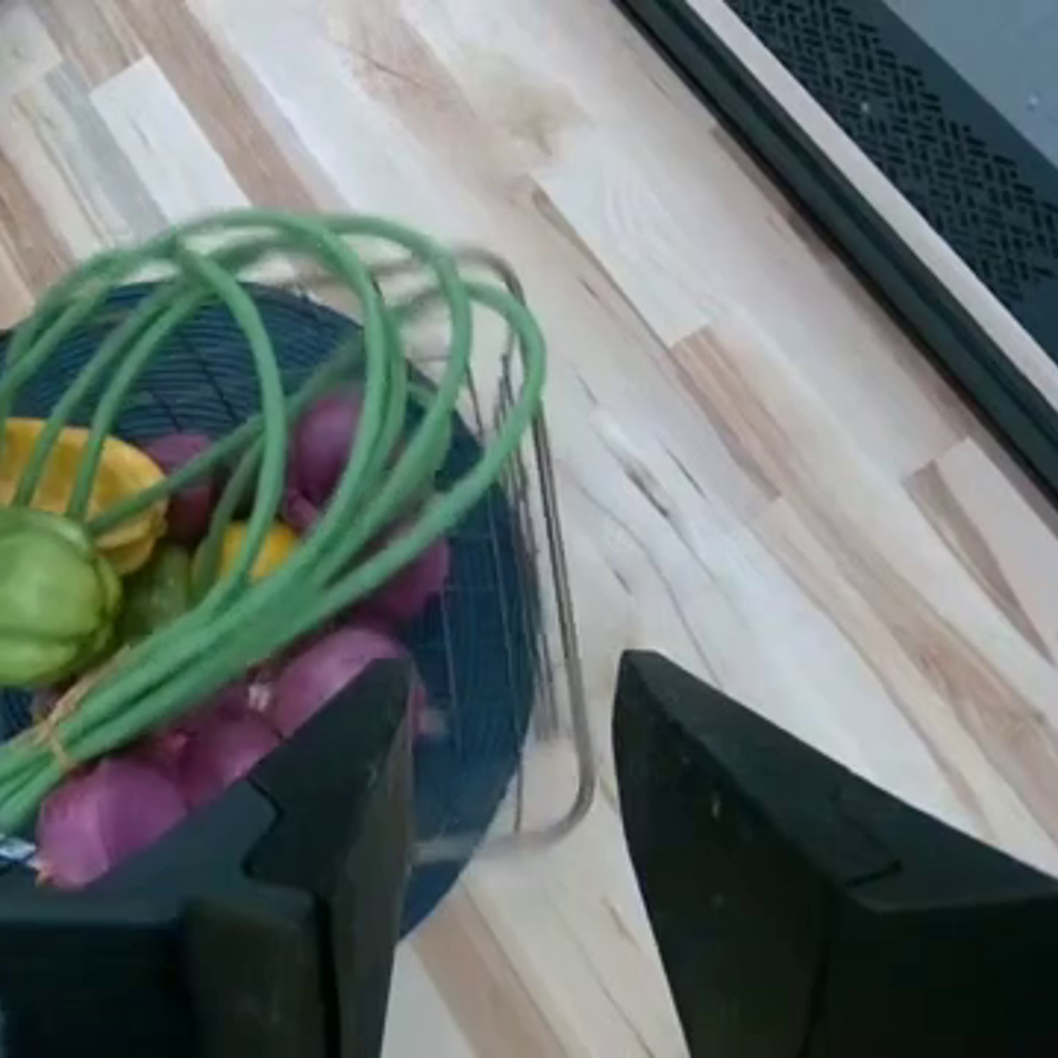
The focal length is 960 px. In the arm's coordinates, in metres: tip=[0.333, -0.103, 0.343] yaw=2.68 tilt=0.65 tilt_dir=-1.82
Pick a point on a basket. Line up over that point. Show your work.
Basket: pixel (506, 745)
Where the gripper would land: (566, 778)
Error right in the image: about -0.025 m
Error up in the image: about 0.014 m
Image right, in the arm's axes = (cos(yaw), sin(yaw)) = (cos(2.68), sin(2.68)) = (-0.895, 0.445)
Image up, in the arm's axes = (-sin(yaw), cos(yaw)) = (-0.445, -0.895)
Move = error right * image right + error up * image up = -0.025 * (-0.895, 0.445) + 0.014 * (-0.445, -0.895) = (0.016, -0.024) m
Target = tip + move = (0.333, -0.103) + (0.016, -0.024) = (0.349, -0.127) m
Length of the move = sqrt(0.016^2 + (-0.024)^2) = 0.029 m
Already lined up (within 0.02 m)? 0.029 >= 0.02, so no
